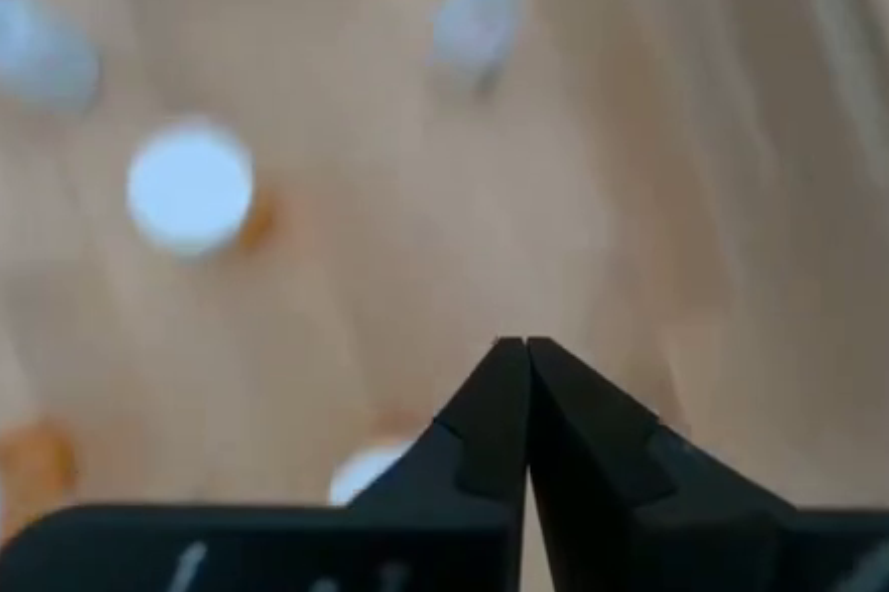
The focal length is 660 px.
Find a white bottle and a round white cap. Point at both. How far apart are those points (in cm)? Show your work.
White bottle: at (11, 41), depth ≈ 23.8 cm
Round white cap: at (351, 470), depth ≈ 24.4 cm
Difference in the image plane ≈ 20.0 cm
Depth difference = 24.4 - 23.8 = 0.6 cm
Total distance = √(difference in the image plane² + depth difference²) = √(20.0² + 0.6²) = 20.0 cm
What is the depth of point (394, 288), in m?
0.312
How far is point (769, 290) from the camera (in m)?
0.336
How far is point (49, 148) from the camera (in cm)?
29.6
